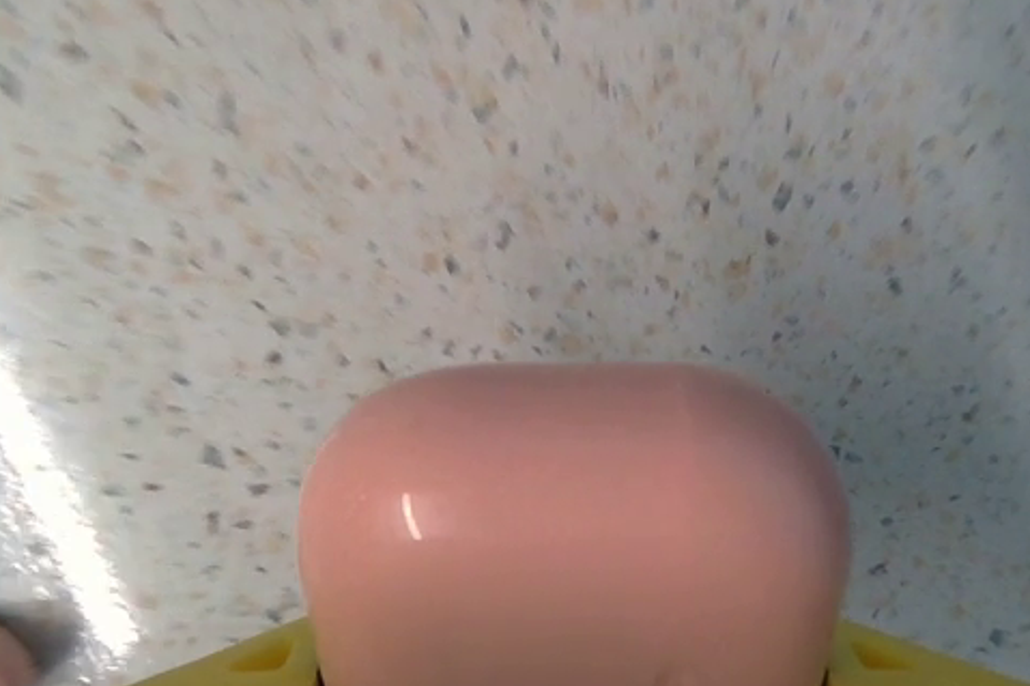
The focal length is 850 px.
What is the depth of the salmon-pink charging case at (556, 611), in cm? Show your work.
Real size ~ 4.0 cm
Edge pixels: (310, 611), (837, 611)
Size in pixels = 837 - 310 = 527 px
Depth = focal length * real size / size in pixels = 850 * 4.0 / 527 = 6.5 cm
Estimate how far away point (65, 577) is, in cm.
15.0
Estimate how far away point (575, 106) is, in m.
0.149
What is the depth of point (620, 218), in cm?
15.3
